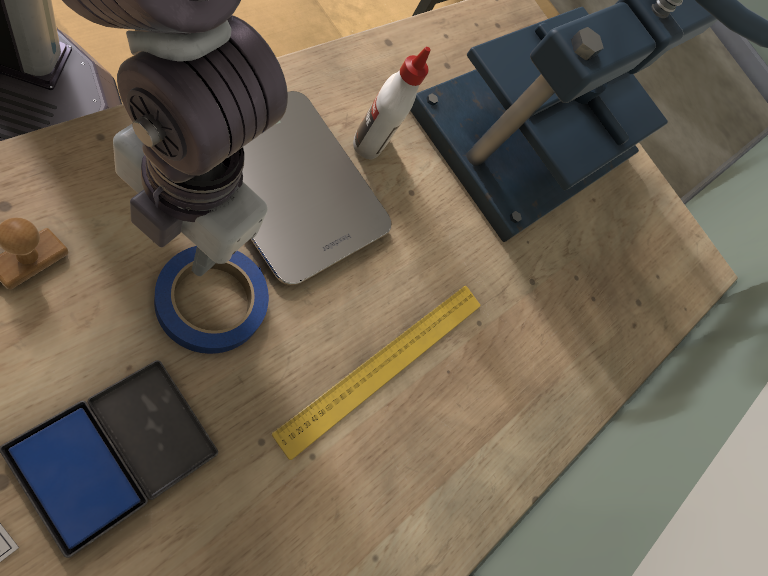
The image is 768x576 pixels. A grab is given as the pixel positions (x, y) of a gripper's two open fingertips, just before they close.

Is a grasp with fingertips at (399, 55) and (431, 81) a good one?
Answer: Yes

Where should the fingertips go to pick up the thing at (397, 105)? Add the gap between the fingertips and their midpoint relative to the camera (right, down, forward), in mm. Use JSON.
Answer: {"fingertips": [[392, 55], [434, 86]], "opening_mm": 56, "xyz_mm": [33, -241, 607]}

